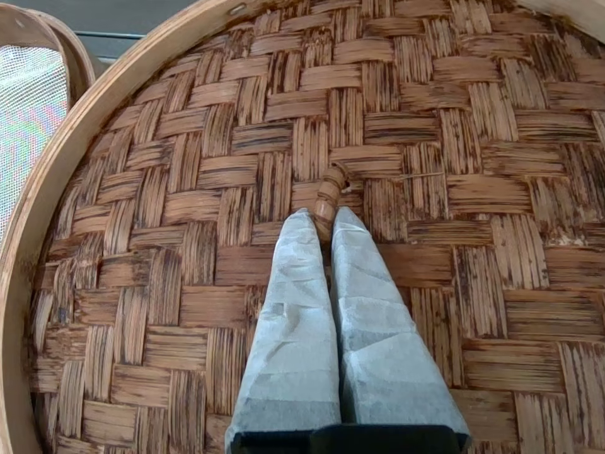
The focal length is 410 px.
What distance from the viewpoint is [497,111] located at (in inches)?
6.26

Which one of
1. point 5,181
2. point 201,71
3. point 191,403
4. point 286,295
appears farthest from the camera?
point 5,181

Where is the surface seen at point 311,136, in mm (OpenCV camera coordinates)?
(4, -37, 168)

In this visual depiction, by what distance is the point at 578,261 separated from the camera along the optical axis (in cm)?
13.3

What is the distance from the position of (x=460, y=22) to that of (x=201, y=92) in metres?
0.12

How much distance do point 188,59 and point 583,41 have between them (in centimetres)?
17.8

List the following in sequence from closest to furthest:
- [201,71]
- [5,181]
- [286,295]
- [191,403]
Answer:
1. [286,295]
2. [191,403]
3. [201,71]
4. [5,181]

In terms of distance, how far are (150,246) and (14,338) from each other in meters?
0.07

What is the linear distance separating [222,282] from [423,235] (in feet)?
0.25

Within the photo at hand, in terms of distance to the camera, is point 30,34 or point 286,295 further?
point 30,34

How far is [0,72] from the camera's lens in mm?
330

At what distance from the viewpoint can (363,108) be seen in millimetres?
169

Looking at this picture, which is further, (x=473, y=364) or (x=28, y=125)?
(x=28, y=125)

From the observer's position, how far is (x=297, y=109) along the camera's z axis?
17.5 cm

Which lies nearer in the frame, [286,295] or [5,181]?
[286,295]

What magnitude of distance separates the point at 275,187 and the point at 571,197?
10.5 centimetres

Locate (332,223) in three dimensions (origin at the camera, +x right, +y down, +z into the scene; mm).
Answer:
(10, -1, 135)

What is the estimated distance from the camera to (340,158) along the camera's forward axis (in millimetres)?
161

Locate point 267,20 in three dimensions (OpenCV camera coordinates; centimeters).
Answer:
(-1.8, -10.4, 20.3)

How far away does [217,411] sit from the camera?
0.442 ft

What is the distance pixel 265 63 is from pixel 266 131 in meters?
0.04

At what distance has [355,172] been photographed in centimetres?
15.8

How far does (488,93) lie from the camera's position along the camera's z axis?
0.16 meters
